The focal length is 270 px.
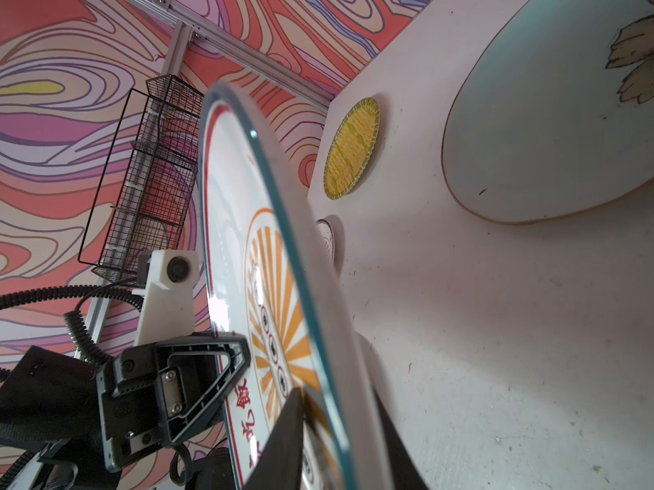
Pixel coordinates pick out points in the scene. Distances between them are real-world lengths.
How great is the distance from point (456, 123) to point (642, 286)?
20.5cm

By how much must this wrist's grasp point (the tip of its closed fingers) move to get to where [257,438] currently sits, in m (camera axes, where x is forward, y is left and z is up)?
(0.075, 0.048, -0.061)

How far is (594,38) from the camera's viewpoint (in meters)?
0.207

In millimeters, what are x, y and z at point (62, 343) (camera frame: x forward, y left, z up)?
(554, 531, -185)

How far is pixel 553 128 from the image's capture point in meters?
0.218

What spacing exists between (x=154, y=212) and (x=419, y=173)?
55.1 cm

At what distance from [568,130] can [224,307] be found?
0.947ft

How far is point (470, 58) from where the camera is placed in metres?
0.322

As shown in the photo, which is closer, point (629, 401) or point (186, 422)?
point (629, 401)

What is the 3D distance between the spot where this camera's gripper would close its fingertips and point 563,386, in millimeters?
171

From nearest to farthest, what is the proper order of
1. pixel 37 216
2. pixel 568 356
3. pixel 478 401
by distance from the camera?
1. pixel 568 356
2. pixel 478 401
3. pixel 37 216

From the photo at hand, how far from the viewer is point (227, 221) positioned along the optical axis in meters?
0.163

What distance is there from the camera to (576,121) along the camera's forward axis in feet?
0.671

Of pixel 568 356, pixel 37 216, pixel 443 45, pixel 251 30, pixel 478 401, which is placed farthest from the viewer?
pixel 251 30

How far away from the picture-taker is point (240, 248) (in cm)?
15.0

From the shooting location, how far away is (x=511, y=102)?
259 mm

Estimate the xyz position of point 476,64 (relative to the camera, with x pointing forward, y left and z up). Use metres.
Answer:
(0.282, -0.155, 0.175)

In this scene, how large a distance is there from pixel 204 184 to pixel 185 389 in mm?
136

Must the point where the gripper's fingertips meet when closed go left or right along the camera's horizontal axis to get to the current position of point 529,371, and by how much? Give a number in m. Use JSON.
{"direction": "right", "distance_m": 0.138}

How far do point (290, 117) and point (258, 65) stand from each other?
13.5 centimetres

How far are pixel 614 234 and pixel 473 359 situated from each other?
0.417 feet

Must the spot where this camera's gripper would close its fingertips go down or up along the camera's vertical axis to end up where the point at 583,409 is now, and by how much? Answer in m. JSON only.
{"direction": "down", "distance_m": 0.042}

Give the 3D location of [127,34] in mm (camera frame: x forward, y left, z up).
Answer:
(594, 430, 423)

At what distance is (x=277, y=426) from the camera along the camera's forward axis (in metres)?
0.066

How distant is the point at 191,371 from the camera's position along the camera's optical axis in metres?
0.203

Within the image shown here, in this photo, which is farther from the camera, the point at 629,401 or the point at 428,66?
the point at 428,66

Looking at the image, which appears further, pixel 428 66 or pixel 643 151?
pixel 428 66
